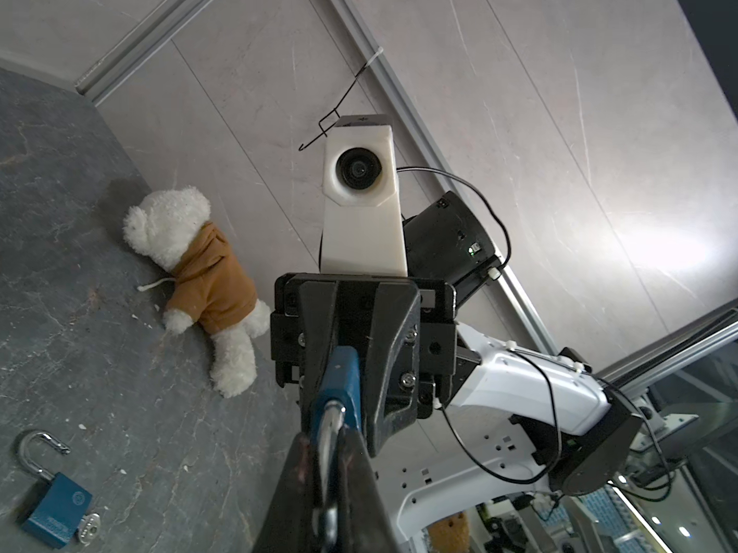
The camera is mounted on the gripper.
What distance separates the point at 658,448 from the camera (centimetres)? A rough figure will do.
roughly 65cm

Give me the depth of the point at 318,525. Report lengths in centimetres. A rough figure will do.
roughly 8cm

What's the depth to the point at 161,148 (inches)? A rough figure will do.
roughly 26in

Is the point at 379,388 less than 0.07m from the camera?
no

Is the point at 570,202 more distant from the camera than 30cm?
yes

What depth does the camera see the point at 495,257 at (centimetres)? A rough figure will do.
roughly 27cm

